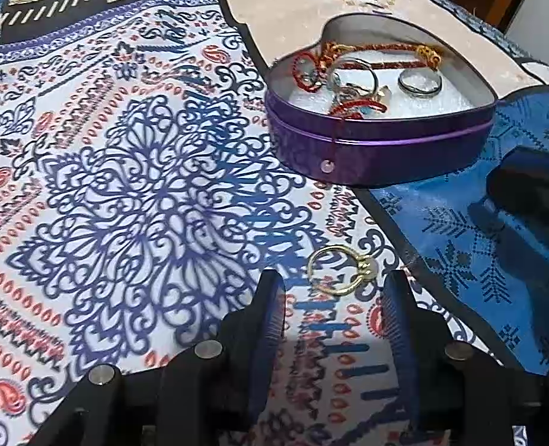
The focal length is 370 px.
1. Is the spot at (x=376, y=355) nearer the camera than the spot at (x=184, y=226), or is it the reverse?
The spot at (x=376, y=355).
2. camera to the spot at (x=275, y=443) distance pls
Answer in centimeters.
It's 9.4 cm away.
3. What's the depth to the spot at (x=453, y=272)? Answer in centimeters.
Somewhere near 12.9 cm.
4. What distance is the spot at (x=174, y=300) from the camera at? Answer in centimeters.
The depth is 11.2 cm.
5. Could you estimate how far the spot at (x=153, y=134) is from the camera? Answer in centimeters.
It's about 15.9 cm away.
6. Tell me how far into the scene the spot at (x=70, y=257) sits, measured from the camera. Answer in centimeters.
Its depth is about 12.5 cm.
